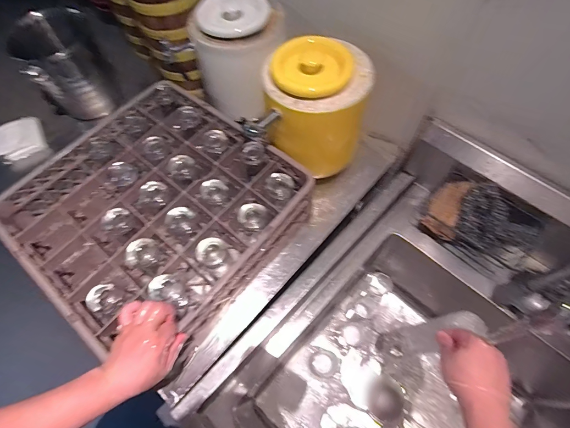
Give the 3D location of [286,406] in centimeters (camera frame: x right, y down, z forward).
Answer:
(0.3, 50.5, 80.3)

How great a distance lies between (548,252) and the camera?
2.019 ft

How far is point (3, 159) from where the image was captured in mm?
844

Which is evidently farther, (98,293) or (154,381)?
(98,293)

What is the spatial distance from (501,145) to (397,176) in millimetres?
219

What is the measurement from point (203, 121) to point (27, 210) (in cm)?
45.4

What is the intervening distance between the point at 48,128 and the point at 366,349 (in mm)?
1133

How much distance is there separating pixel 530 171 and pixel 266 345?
0.644 m

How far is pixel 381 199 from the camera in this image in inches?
29.64

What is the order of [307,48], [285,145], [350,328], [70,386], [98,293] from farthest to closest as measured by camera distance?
[350,328], [285,145], [307,48], [98,293], [70,386]

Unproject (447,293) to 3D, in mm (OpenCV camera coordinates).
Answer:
(434, 214, 832)

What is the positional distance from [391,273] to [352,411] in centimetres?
37.9

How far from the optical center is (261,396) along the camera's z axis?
80.5 cm

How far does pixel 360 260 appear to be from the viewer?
0.686 m

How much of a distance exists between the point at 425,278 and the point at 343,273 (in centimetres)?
33.2

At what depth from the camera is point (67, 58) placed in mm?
782

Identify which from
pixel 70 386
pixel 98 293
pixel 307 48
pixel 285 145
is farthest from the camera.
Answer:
pixel 285 145

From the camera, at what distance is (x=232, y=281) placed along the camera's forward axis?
556mm

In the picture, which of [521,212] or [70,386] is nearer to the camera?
[70,386]

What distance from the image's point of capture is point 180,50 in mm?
701

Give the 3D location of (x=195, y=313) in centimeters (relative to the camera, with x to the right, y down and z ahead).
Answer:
(-14.9, 16.7, 51.0)

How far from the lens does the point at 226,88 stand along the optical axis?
790 millimetres

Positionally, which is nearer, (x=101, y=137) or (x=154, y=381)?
(x=154, y=381)
